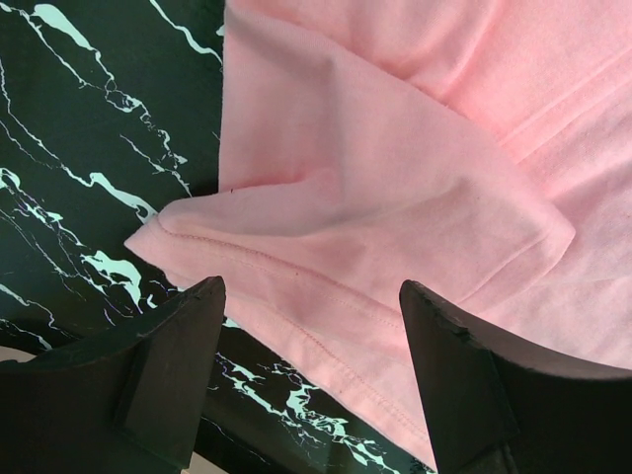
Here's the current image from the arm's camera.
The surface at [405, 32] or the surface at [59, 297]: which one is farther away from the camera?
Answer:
the surface at [59, 297]
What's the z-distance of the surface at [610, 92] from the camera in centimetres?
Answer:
12.2 cm
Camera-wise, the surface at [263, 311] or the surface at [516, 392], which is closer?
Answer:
the surface at [516, 392]
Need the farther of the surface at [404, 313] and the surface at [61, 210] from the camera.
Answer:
the surface at [61, 210]
